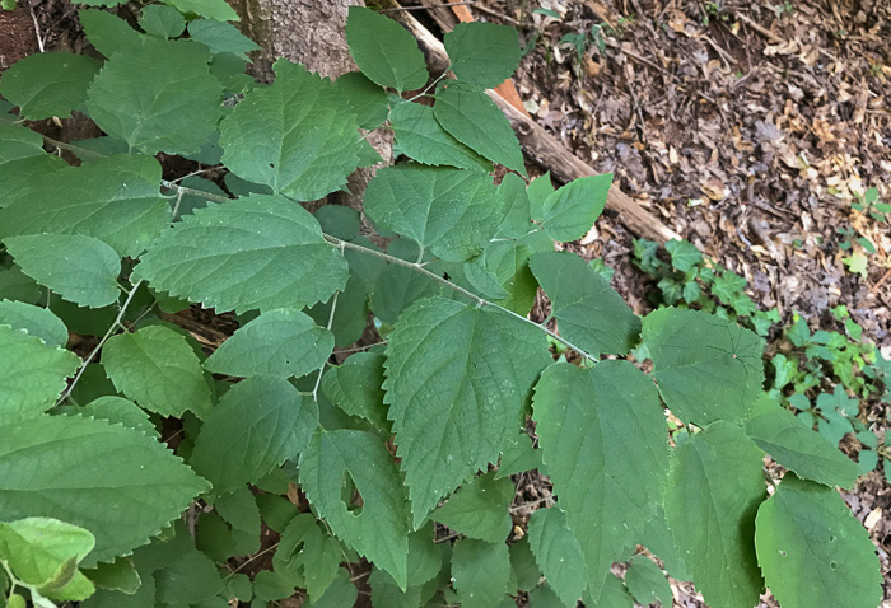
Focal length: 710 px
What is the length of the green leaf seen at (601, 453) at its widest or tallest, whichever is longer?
11.6 cm.
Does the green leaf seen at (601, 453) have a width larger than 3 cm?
Yep.
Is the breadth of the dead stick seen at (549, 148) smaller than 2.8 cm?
Nope.
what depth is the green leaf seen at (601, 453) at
35.9 cm.
